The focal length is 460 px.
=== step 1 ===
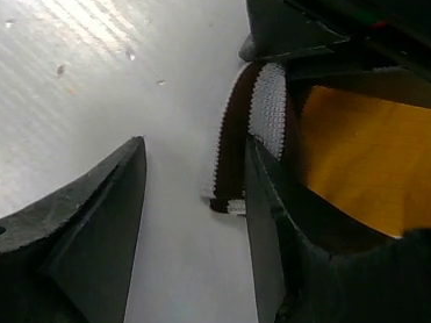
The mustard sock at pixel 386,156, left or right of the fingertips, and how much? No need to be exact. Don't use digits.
Right by three inches.
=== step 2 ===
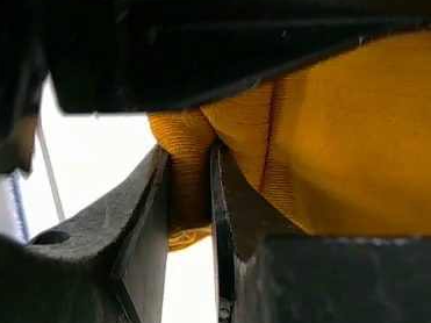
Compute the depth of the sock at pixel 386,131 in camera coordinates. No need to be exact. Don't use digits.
Four inches.
